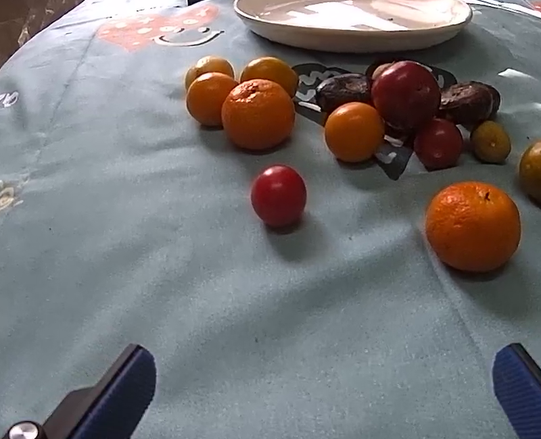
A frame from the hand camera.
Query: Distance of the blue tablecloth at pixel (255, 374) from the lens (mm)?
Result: It's 149 mm away.
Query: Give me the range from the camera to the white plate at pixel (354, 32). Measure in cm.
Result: It's roughly 31 cm from the lens.
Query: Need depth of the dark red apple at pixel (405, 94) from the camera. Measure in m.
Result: Close to 0.21 m.
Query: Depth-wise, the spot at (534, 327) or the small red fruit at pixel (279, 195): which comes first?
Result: Pretty sure it's the spot at (534, 327).
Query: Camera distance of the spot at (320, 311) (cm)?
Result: The depth is 17 cm.
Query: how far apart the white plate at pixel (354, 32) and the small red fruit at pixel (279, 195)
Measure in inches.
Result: About 7 in apart.
